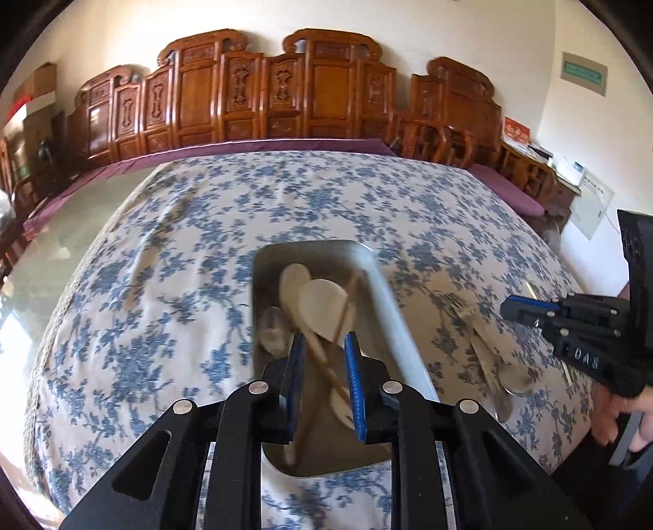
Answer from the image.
Of the spot at pixel column 198, row 185 and the spot at pixel column 357, row 249, the more distant from the viewpoint is the spot at pixel column 198, row 185.
In this photo, of the spot at pixel column 237, row 314 and the spot at pixel column 161, row 112, the one closer to the camera is the spot at pixel column 237, row 314.
When the spot at pixel column 327, row 119 and the spot at pixel column 424, row 339 are compared by distance to the camera, the closer is the spot at pixel column 424, row 339.
